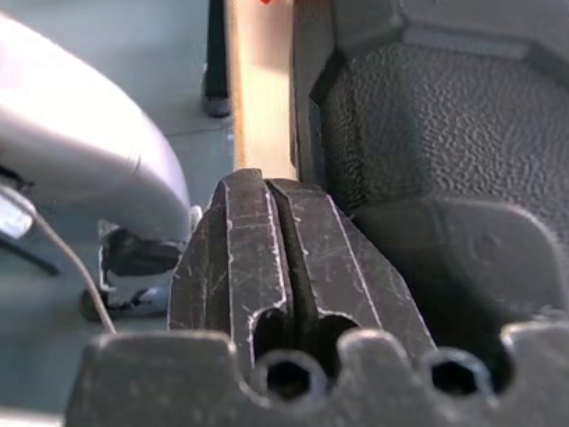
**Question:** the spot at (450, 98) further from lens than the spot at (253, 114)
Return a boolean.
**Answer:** false

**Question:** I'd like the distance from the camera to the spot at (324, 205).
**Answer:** The photo places the spot at (324, 205) at a depth of 90 millimetres.

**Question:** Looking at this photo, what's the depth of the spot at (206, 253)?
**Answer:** Measured from the camera, the spot at (206, 253) is 72 millimetres away.

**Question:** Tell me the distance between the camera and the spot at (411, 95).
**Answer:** The photo places the spot at (411, 95) at a depth of 104 millimetres.

